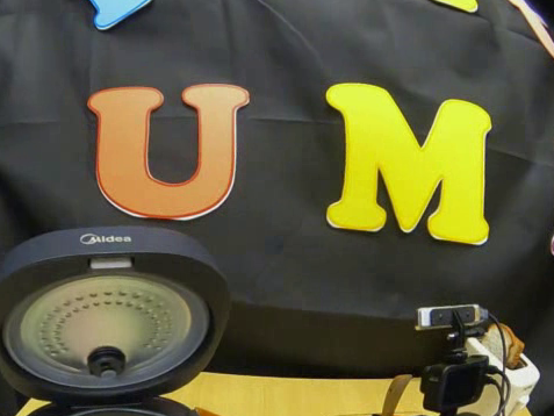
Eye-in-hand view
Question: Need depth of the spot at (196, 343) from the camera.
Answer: The image puts the spot at (196, 343) at a depth of 33.2 cm.

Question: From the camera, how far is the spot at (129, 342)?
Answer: From the viewpoint of this photo, the spot at (129, 342) is 30.9 cm away.

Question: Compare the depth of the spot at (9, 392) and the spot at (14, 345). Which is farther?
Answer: Comparing the spot at (14, 345) and the spot at (9, 392), the more distant object is the spot at (9, 392).

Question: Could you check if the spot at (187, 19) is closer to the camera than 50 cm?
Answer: No

